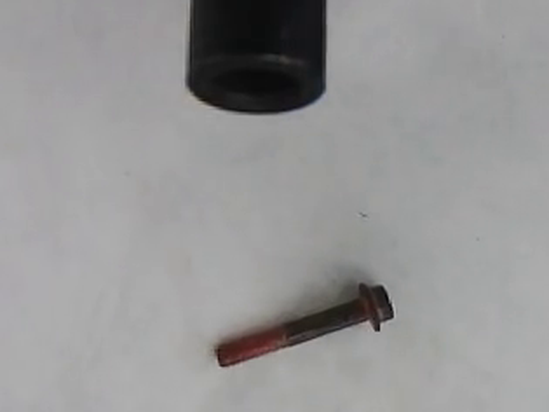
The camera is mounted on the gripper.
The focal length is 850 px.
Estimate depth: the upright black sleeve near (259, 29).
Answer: The depth of the upright black sleeve near (259, 29) is 102 millimeters.
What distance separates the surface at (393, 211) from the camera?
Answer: In camera coordinates, the surface at (393, 211) has a depth of 362 millimeters.
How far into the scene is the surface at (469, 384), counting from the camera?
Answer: The surface at (469, 384) lies at roughly 388 millimeters from the camera.
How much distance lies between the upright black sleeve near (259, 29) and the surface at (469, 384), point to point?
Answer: The segment joining the upright black sleeve near (259, 29) and the surface at (469, 384) has a length of 316 millimeters.
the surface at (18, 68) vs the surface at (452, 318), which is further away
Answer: Depth comparison of the surface at (18, 68) and the surface at (452, 318): the farther is the surface at (452, 318).
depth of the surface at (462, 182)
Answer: The estimated depth of the surface at (462, 182) from the camera is 365 millimeters.
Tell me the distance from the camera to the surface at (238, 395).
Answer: The depth of the surface at (238, 395) is 369 millimeters.
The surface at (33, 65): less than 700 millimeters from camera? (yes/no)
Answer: yes
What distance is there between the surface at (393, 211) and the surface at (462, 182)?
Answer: The segment joining the surface at (393, 211) and the surface at (462, 182) has a length of 33 millimeters.
